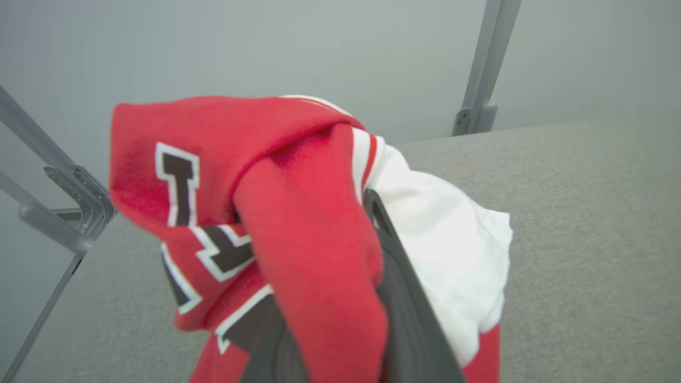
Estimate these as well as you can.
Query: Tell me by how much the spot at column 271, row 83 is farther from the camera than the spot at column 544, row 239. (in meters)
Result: 0.318 meters.
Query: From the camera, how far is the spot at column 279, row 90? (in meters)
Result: 0.548 meters.
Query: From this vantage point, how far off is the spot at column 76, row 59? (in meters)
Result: 0.465 meters.
